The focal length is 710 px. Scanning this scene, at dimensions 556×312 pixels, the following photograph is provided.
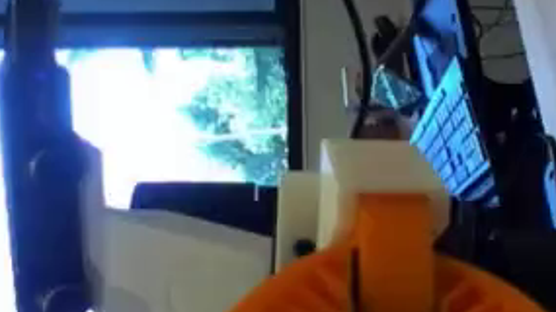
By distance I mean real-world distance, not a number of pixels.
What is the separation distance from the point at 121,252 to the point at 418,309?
189 mm

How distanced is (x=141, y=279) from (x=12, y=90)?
0.094m

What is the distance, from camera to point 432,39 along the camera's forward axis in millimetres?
961

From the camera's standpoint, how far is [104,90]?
3.499 metres

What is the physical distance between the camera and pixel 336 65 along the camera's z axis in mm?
3223

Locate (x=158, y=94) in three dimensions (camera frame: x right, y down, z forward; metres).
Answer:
(-0.536, -0.278, 3.468)

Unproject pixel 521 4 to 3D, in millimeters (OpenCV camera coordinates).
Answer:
(210, -131, 607)

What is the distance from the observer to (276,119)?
337.8cm

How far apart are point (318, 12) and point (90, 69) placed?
1094 millimetres

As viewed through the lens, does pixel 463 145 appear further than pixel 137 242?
Yes

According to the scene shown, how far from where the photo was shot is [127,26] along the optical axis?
11.665ft

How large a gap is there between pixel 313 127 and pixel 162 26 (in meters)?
0.919

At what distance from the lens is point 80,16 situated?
3587 mm

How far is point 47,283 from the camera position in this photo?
32.8 cm

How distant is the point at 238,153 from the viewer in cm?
335.6

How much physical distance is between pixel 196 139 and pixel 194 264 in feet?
10.171

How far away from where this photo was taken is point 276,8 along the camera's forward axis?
3518mm

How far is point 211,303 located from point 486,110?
0.501 meters

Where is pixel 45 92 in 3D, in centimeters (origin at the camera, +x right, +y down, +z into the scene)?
(-9.4, -2.5, 31.5)
